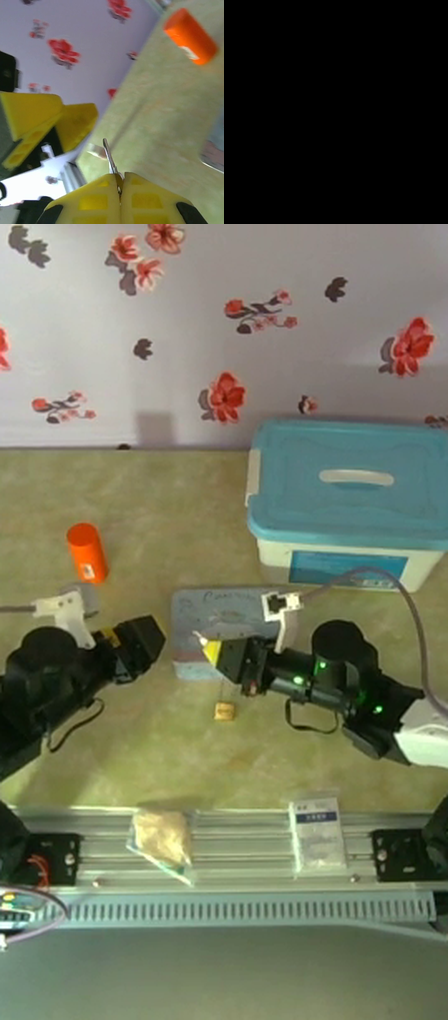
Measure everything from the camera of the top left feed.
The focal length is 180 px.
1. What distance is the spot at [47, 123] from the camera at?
0.128 m
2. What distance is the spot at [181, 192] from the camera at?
0.273 m
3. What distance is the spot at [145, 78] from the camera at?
0.538 m
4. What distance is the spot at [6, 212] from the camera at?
0.345 m
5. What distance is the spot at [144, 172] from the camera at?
0.356 m
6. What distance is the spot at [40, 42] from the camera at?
0.613 m
